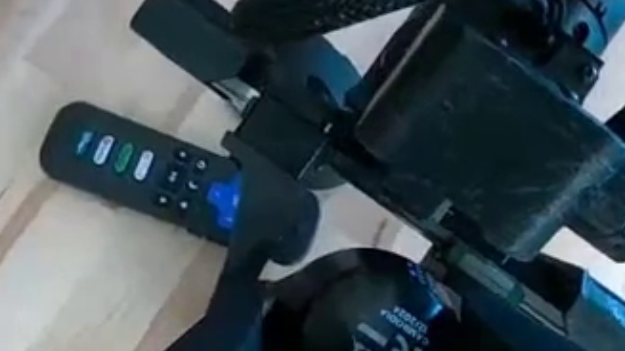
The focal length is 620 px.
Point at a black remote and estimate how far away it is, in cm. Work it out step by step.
Position in the image: (113, 159)
Opposite edges: (130, 207), (159, 132)
Apparent size = sqrt((159 - 130)^2 + (207 - 132)^2) = 80 px
Actual size ≈ 3.9 cm
Depth = focal length * actual size / apparent size = 620 * 3.9 / 80 = 30.2 cm
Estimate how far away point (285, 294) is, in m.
0.10
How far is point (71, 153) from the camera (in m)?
0.29
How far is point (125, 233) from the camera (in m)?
0.31
